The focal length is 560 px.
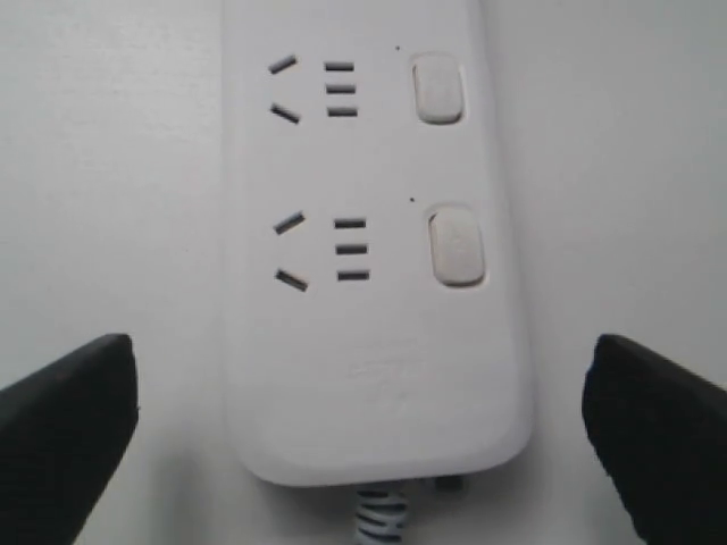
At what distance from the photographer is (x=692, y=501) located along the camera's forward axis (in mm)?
89

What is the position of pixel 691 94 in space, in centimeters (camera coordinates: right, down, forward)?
(11.0, -5.1, 18.8)

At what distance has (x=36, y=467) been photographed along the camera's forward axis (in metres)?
0.09

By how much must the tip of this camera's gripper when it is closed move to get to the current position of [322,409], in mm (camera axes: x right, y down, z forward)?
(-10, 3, 1)

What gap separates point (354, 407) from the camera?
0.398 feet

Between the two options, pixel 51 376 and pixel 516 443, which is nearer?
pixel 51 376

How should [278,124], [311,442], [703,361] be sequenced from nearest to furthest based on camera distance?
[311,442] < [278,124] < [703,361]

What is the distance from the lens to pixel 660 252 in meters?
0.17

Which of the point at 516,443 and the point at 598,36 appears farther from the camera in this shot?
the point at 598,36

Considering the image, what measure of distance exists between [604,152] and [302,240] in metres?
0.11

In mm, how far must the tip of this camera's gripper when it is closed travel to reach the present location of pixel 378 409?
4

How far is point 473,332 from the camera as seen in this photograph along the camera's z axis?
0.425ft

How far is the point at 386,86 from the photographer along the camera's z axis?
0.15 metres

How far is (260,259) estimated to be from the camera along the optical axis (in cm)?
13.0

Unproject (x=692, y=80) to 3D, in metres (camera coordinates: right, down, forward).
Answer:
(0.111, -0.056, 0.190)

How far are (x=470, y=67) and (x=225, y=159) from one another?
0.228 ft

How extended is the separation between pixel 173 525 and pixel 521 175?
5.34 inches

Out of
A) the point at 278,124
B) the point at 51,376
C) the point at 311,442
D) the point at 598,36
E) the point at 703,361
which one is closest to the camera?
the point at 51,376

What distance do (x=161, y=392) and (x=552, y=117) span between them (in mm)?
142

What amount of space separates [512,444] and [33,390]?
9.4 centimetres

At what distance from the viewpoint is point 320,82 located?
145mm

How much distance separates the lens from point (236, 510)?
0.458 ft

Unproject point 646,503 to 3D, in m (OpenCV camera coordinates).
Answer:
(0.051, 0.046, 0.101)

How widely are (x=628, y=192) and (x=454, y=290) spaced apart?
80 mm

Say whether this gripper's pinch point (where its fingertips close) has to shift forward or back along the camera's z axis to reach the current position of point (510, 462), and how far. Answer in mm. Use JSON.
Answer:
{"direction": "forward", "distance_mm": 31}

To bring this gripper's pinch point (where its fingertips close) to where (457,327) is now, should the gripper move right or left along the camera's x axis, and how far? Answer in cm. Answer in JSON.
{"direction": "right", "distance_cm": 2.0}
